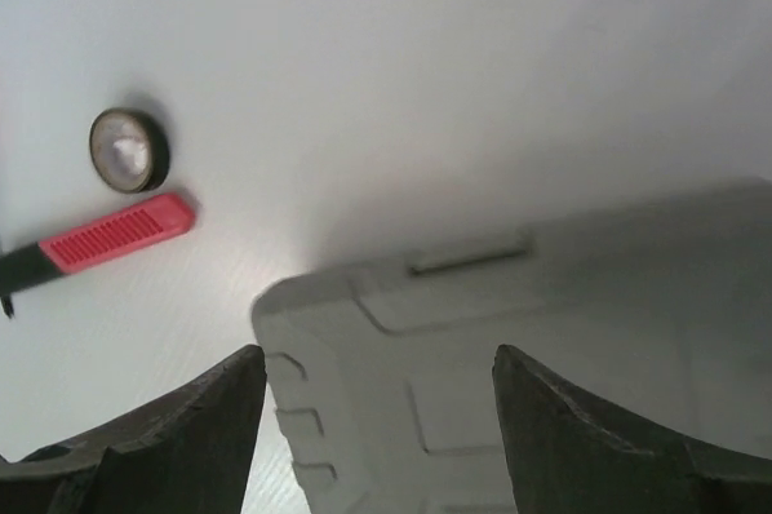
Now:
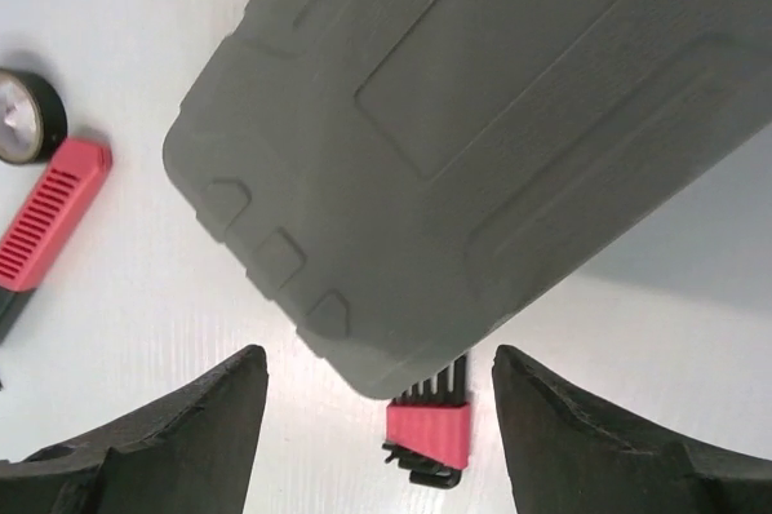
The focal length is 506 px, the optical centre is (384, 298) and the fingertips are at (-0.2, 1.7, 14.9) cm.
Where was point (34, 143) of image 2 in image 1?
[136, 182]
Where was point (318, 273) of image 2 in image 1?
[327, 450]
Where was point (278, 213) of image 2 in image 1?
[318, 401]
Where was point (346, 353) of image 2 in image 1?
[319, 500]
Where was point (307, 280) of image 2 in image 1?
[317, 448]
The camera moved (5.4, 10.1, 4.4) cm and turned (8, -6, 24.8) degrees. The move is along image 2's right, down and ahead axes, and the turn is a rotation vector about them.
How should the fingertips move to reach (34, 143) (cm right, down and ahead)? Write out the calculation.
Same point in image 1: (136, 182)
Lens distortion: small
With the camera's turn undone = (136, 182) rotated by (-8, 6, -24.8) degrees = (190, 353)
Shift in y = 353 - 143 = 210 px
Pixels from centre = 353 - 298 = 55 px
Depth = (focal length · move down - pixels from centre · move ahead) / shift = (506 · 10.1 - 55 · 4.4) / 210 = (5110.6 - 242) / 210 = 4868.6 / 210 = 23.2 cm
Right of the camera ≈ -16.3 cm
Down from the camera ≈ -7.2 cm
Offset = (right, down, depth) - fingertips = (-16.3, -7.2, 23.2) - (-0.2, 1.7, 14.9) = (-16.1, -8.9, 8.3) cm
Is that point where the fingertips would close? no
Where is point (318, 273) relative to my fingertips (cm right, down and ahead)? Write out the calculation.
Same point in image 1: (327, 450)
Lens distortion: small
With the camera's turn undone = (327, 450) rotated by (-8, 6, -24.8) degrees = (465, 528)
Shift in y = 528 - 273 = 255 px
Pixels from centre = 528 - 298 = 230 px
Depth = (focal length · move down - pixels from centre · move ahead) / shift = (506 · 10.1 - 230 · 4.4) / 255 = (5110.6 - 1012) / 255 = 4098.6 / 255 = 16.1 cm
Right of the camera = (x - centre x) · depth / focal length = (318 - 384) · 16.1 / 506 = -2.1 cm
Down from the camera = (y - centre y) · depth / focal length = (273 - 298) · 16.1 / 506 = -0.8 cm
Offset = (right, down, depth) - fingertips = (-2.1, -0.8, 16.1) - (-0.2, 1.7, 14.9) = (-1.9, -2.5, 1.2) cm
Is that point where the fingertips would close? no
